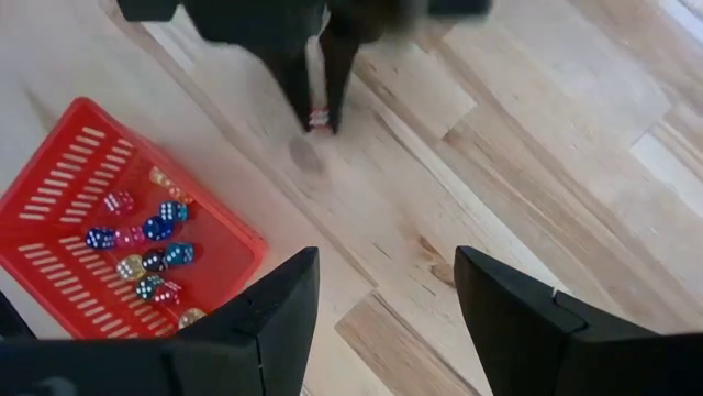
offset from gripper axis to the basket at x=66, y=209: 0.22 m left, 0.04 m down
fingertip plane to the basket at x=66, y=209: 0.14 m
